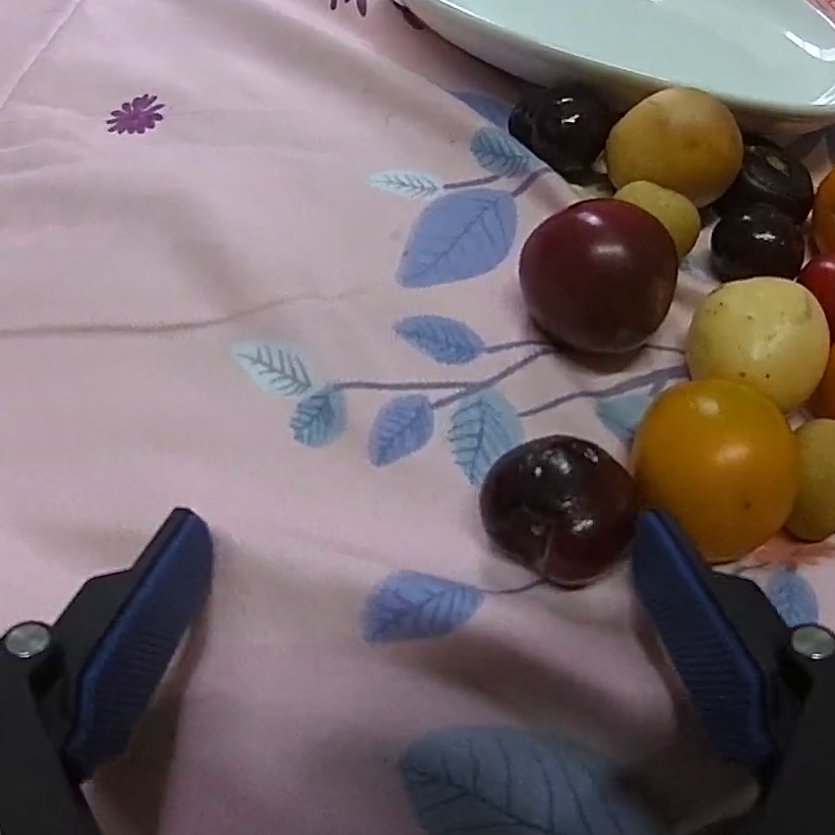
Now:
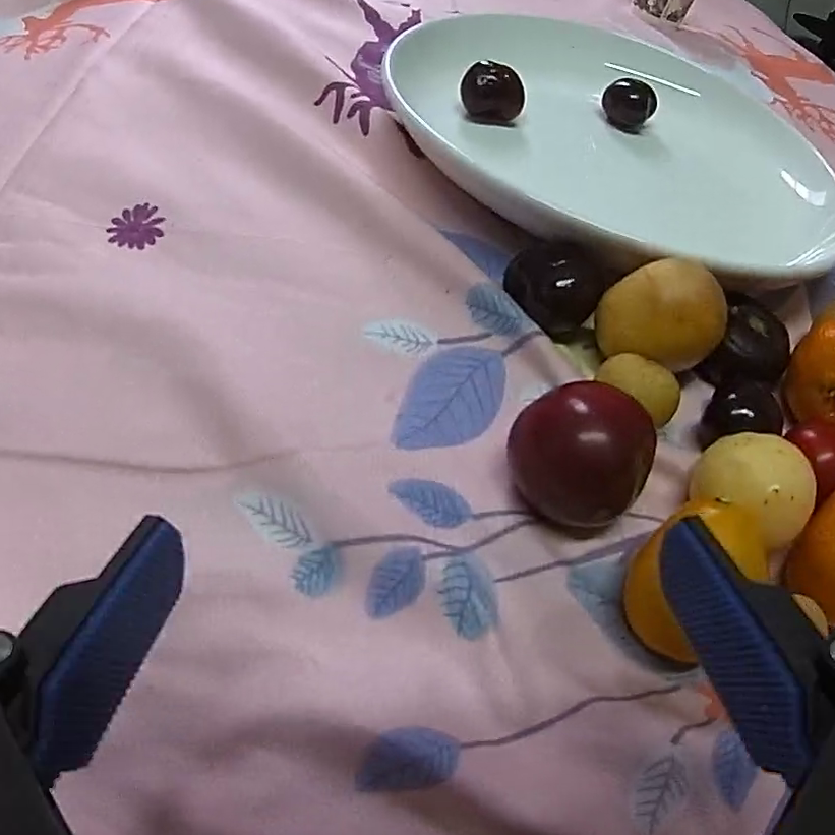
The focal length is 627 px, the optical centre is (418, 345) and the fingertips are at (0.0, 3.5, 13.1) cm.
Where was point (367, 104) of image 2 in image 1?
out of view
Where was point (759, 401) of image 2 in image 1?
[781, 228]
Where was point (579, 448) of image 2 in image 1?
[595, 261]
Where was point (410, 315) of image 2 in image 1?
[414, 164]
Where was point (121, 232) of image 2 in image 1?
[121, 121]
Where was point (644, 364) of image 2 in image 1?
[658, 189]
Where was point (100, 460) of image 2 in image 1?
[99, 326]
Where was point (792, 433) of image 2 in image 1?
[813, 266]
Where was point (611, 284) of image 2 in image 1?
[619, 117]
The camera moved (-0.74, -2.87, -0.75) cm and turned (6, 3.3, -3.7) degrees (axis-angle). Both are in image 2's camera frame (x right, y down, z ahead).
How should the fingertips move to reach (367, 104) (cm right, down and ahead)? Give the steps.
Same point in image 1: out of view, so can't triangulate
Estimated depth ≈ 29.7 cm
Right of the camera ≈ -2.6 cm
Down from the camera ≈ -12.1 cm
From the fingertips = (right, down, depth) − fingertips = (-2.6, -12.1, 29.7) − (0.0, 3.5, 13.1) = (-2.6, -15.6, 16.6) cm
If I closed now, would that point be between the fingertips? no
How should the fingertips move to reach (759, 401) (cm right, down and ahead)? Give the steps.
Same point in image 1: (781, 228)
Lens distortion: too large to triangulate
Estimated depth ≈ 18.4 cm
Right of the camera ≈ 11.2 cm
Down from the camera ≈ 1.8 cm
From the fingertips = (right, down, depth) − fingertips = (11.2, 1.8, 18.4) − (0.0, 3.5, 13.1) = (11.2, -1.7, 5.3) cm
If I closed now, would that point be between the fingertips? no
